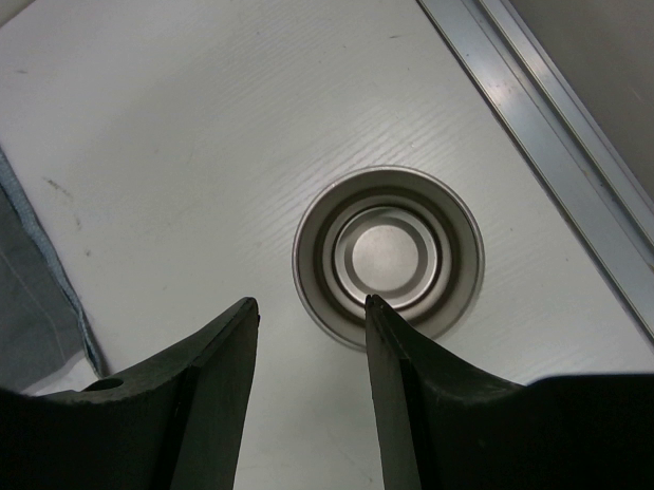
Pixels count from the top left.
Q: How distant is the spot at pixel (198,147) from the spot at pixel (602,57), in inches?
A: approx. 9.6 inches
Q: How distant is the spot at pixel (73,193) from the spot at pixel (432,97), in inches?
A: approx. 9.7 inches
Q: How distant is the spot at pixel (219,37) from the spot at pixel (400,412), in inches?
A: approx. 10.7 inches
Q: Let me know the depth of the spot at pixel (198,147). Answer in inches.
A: approx. 10.8 inches
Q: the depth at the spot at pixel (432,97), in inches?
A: approx. 10.2 inches
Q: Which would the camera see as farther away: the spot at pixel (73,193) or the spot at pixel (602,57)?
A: the spot at pixel (73,193)
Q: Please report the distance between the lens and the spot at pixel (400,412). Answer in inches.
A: approx. 3.3 inches
